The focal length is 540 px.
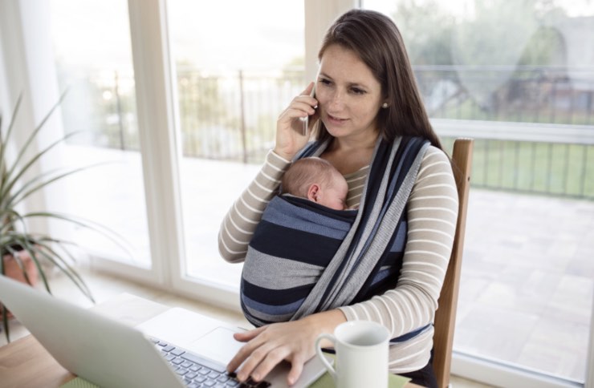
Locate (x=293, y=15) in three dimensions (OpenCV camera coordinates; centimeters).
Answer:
(-2, -74, 227)

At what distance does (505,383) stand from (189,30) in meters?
2.05

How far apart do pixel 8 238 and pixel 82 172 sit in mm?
873

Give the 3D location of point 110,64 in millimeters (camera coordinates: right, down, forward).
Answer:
(-1001, -695, 2918)

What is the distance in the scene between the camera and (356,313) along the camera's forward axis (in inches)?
41.2

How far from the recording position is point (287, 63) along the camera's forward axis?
276 cm

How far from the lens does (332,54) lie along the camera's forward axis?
1.25 meters

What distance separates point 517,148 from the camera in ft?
9.16

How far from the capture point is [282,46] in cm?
254

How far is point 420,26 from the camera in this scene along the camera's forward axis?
81.6 inches

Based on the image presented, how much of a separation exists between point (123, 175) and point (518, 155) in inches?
87.5

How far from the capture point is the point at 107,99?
9.81 feet

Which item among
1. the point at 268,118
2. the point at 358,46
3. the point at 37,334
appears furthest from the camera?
the point at 268,118

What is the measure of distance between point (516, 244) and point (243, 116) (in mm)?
2072

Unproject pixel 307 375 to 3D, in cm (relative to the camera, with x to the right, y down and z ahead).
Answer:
(2, 27, 82)

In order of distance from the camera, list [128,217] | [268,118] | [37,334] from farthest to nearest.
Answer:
[268,118] → [128,217] → [37,334]

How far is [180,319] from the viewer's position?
101 centimetres

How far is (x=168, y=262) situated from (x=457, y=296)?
189 cm

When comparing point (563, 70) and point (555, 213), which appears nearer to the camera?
point (563, 70)

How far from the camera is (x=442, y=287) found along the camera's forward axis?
1.17 m

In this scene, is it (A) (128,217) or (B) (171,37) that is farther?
(A) (128,217)

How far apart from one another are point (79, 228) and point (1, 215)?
40.2 inches

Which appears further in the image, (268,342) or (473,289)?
(473,289)
